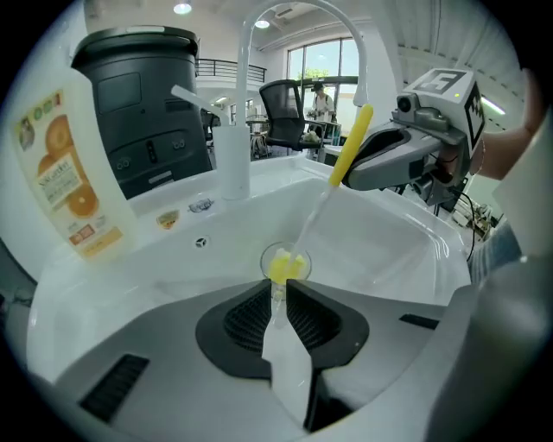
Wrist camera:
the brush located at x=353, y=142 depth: 9.0 cm.
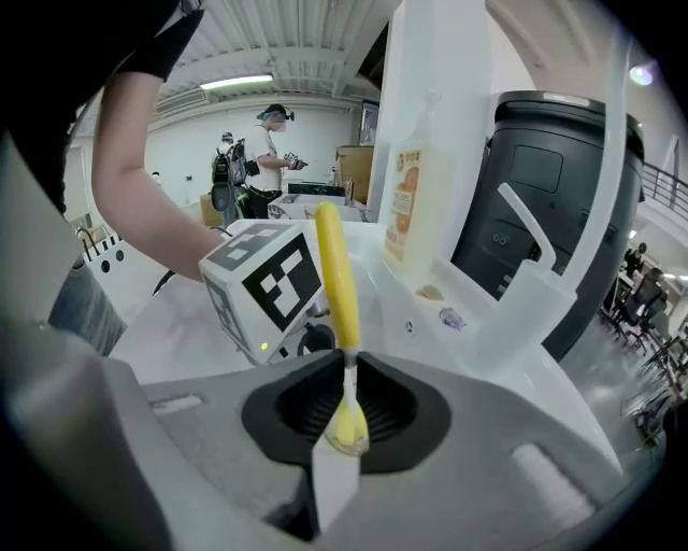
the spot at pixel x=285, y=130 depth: 258.6 cm.
